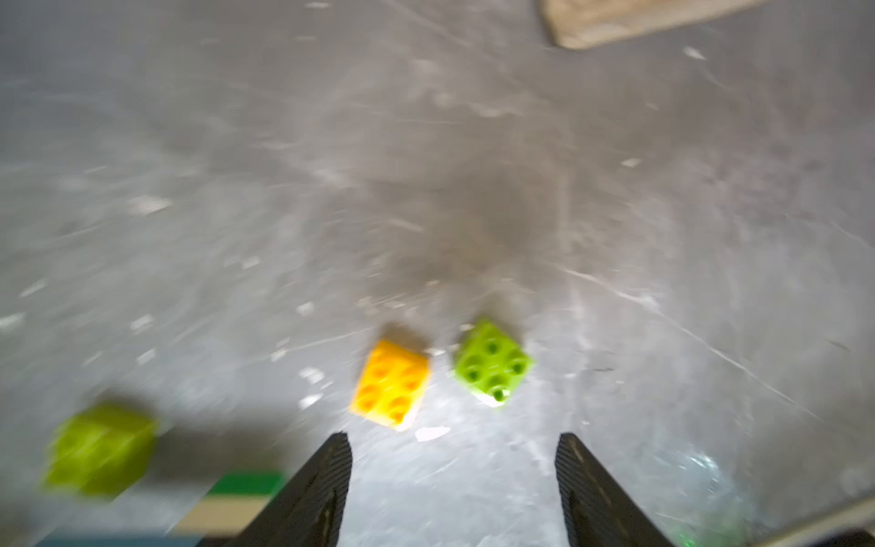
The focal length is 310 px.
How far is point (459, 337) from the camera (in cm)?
18.3
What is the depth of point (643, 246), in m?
0.187
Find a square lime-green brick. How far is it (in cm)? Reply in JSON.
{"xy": [493, 365], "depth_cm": 16.2}
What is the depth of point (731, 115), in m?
0.186
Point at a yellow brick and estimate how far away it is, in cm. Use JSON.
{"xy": [390, 390], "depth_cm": 15.9}
